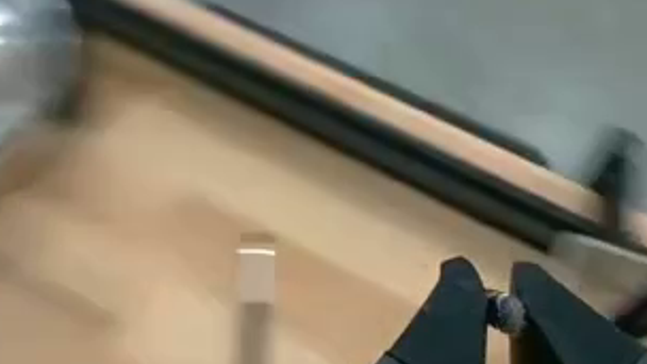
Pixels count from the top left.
Where along the depth axis is pixel (445,47), counting from the camera?
(A) 1328 mm
(B) 476 mm
(C) 795 mm
(D) 2218 mm
Answer: A
What's the range from the camera to pixel (124,147)?
(A) 391 mm
(B) 688 mm
Answer: A
How far into the scene is pixel (228,79), counting from the camera?
(A) 386 mm
(B) 694 mm
Answer: A
how much farther is pixel (541,54) compared to pixel (24,20)
(A) 917 mm
(B) 365 mm
(C) 578 mm
Answer: A
What's the camera's distance to pixel (316,13)?
(A) 716 mm
(B) 1390 mm
Answer: B
Quick one: depth of pixel (181,24)?
(A) 90 mm
(B) 401 mm
(C) 190 mm
(D) 845 mm
Answer: B
Distance of pixel (124,147) relative to pixel (228,79)?
(A) 98 mm
(B) 44 mm
(C) 66 mm
(D) 29 mm
Answer: C
